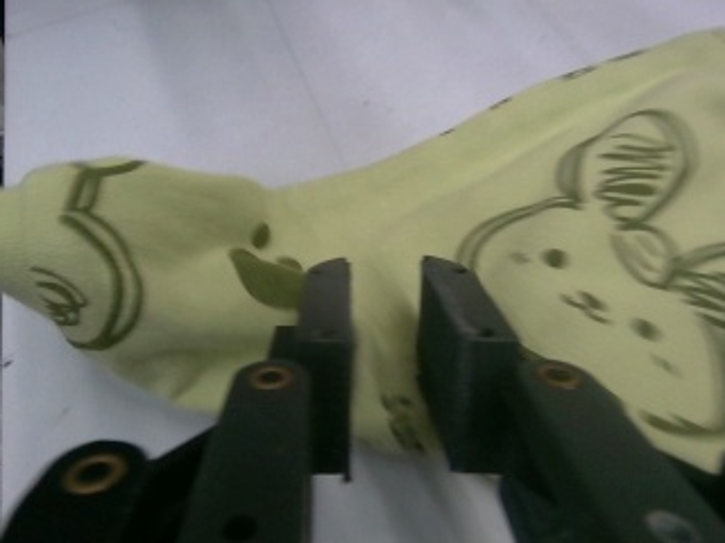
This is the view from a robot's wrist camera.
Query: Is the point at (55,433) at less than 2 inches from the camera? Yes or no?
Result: No
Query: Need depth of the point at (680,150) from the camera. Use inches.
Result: 5.3
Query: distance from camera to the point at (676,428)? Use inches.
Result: 3.5
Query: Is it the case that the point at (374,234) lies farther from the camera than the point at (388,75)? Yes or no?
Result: No
